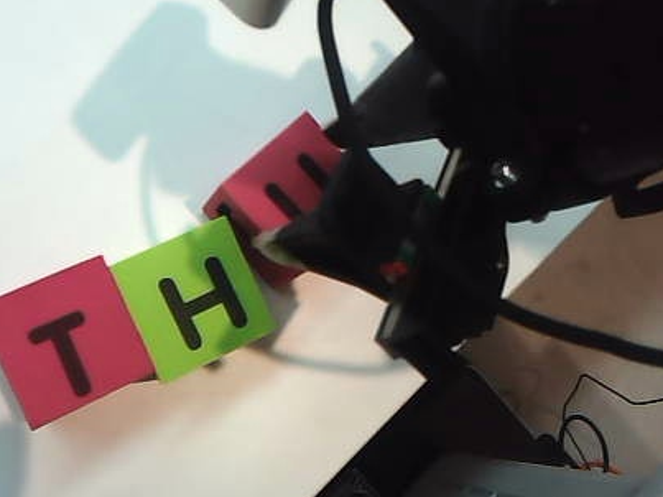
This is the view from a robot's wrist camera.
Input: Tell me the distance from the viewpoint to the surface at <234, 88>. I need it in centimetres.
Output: 36.4 centimetres
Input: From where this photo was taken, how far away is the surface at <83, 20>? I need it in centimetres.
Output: 34.8 centimetres
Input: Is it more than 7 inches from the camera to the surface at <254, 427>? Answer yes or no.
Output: yes
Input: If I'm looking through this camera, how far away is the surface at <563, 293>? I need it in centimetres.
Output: 128.1 centimetres
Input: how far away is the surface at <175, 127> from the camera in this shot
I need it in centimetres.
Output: 35.4 centimetres
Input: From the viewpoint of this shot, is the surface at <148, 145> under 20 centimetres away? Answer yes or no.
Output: no
